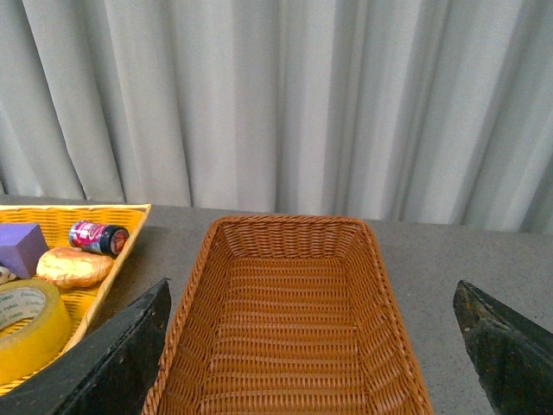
From the lens, the basket at column 285, row 226 is about 537 mm away.
The camera's distance to the surface at column 106, row 163 comes out to 673 mm.
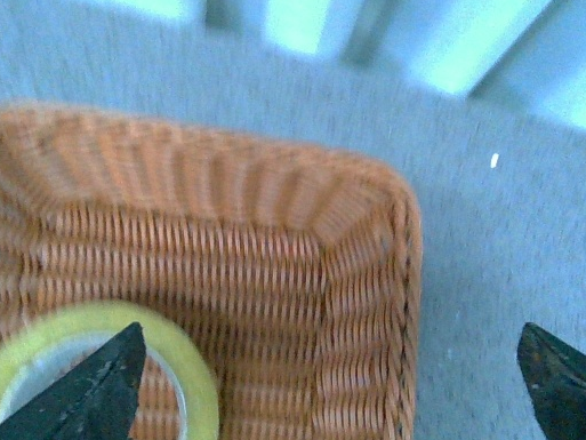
From the lens, the surface at column 330, row 39 is about 346 mm away.
The camera's distance to the surface at column 455, row 260 comes out to 325 mm.
